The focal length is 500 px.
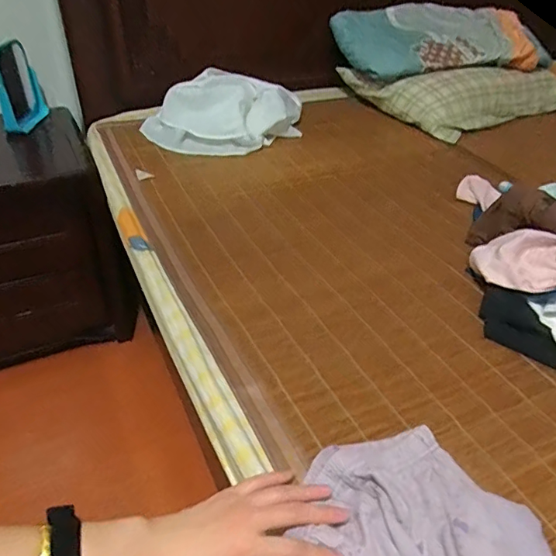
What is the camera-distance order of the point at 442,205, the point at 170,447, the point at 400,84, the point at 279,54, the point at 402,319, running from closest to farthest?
the point at 402,319
the point at 442,205
the point at 170,447
the point at 400,84
the point at 279,54

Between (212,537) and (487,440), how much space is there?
0.31 meters

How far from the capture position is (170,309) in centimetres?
68.6

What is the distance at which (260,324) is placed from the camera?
2.144 ft

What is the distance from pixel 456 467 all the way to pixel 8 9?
3.823 ft

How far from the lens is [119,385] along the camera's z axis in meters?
1.19

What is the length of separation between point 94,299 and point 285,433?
794 millimetres

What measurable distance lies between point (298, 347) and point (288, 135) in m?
0.66

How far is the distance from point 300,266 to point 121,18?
81.5 cm

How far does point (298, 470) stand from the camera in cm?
49.7

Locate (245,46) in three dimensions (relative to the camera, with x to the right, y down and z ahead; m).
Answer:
(-0.087, -0.616, 1.334)

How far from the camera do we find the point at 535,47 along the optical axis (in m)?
1.27

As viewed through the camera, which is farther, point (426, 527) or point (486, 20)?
point (486, 20)

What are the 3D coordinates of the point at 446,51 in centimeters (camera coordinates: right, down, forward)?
(41.9, -56.5, 125.2)

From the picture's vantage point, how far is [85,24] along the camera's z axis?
3.792ft

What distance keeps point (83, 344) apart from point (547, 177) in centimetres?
113.3

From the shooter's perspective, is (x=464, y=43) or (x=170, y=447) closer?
(x=170, y=447)

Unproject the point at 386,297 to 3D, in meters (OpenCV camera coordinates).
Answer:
(0.156, 0.028, 0.719)

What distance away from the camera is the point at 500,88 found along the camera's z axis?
1.25 metres

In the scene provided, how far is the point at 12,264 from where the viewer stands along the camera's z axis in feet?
3.34

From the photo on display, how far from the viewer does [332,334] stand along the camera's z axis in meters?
0.65

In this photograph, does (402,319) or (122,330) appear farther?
(122,330)

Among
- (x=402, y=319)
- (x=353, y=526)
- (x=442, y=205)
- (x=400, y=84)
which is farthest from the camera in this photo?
(x=400, y=84)
